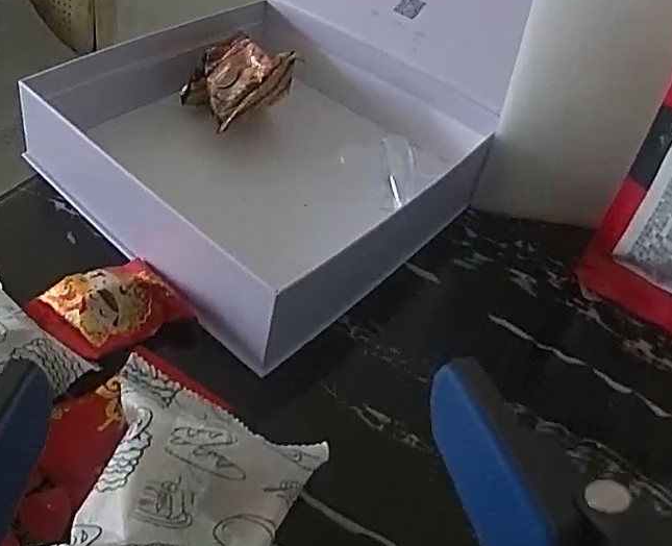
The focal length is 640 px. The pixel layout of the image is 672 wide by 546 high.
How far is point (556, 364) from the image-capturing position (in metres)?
0.343

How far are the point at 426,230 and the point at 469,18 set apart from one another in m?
0.168

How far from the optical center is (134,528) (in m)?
0.192

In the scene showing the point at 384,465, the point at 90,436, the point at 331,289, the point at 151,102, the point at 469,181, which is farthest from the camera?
the point at 151,102

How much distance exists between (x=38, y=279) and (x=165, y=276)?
71mm

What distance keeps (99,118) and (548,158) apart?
0.985ft

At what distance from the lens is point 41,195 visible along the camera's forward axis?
0.361 m

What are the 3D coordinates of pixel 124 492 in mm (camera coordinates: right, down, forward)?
(-69, 77, 202)

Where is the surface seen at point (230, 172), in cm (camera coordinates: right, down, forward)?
(-6.7, -6.4, 40.2)

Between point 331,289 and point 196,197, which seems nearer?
point 331,289

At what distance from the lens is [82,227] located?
1.145 feet

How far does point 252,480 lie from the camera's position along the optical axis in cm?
22.5

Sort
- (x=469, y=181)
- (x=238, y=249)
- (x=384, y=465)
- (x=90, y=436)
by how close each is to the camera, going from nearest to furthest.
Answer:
(x=90, y=436) < (x=384, y=465) < (x=238, y=249) < (x=469, y=181)

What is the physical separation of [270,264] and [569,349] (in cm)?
17.8

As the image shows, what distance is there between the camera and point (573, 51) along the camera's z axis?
34.1 cm

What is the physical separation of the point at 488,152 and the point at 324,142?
11.6 cm

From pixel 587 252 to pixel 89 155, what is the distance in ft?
1.005

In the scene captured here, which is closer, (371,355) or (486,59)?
(371,355)

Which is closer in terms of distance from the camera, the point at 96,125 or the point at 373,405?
the point at 373,405

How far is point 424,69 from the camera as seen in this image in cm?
42.1

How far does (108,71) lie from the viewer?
0.392m

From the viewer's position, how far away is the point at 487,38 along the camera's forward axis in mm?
419

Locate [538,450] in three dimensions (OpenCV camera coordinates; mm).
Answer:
(31, 27, 93)
